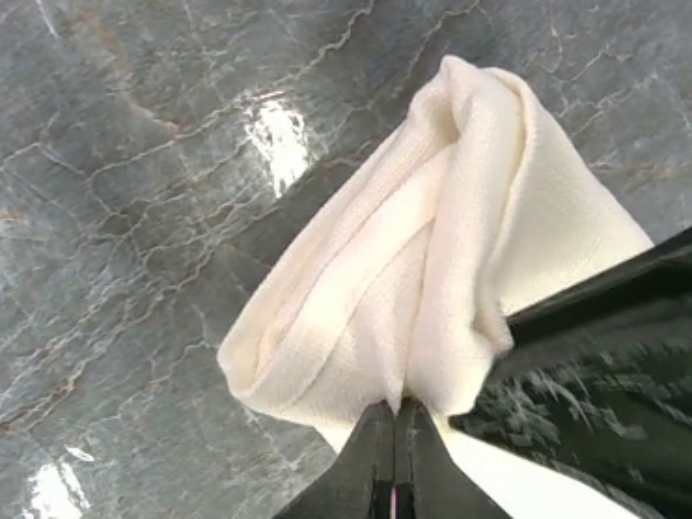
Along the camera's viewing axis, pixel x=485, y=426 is 0.133 m out.
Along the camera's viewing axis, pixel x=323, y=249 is 0.149 m out.
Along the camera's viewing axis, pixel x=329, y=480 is 0.102 m out.
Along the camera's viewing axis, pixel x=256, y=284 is 0.165 m out.
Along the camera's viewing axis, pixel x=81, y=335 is 0.155 m out.
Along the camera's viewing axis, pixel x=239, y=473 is 0.175 m out.
